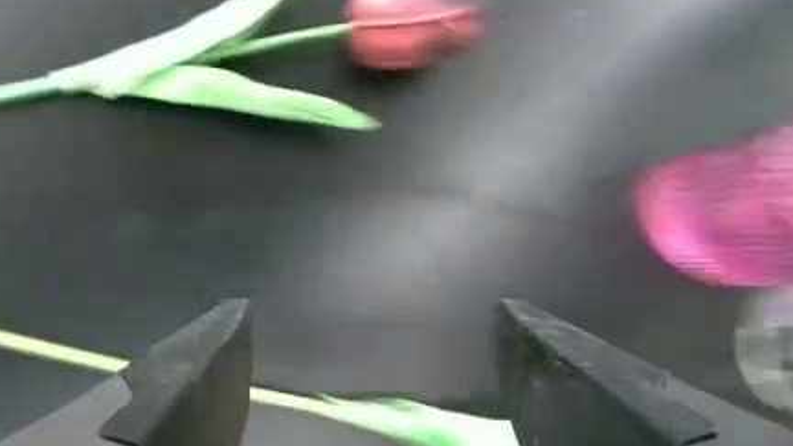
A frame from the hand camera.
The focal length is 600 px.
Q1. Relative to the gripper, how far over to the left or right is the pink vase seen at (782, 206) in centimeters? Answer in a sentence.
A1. Seen from the wrist camera, the pink vase seen at (782, 206) is offset from the fingertips by 14.5 centimetres right.

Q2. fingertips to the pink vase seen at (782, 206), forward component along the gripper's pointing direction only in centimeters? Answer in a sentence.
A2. Ignoring sideways offset, the pink vase seen at (782, 206) is ahead of the fingertips along the gripper's pointing direction by 9.5 centimetres.

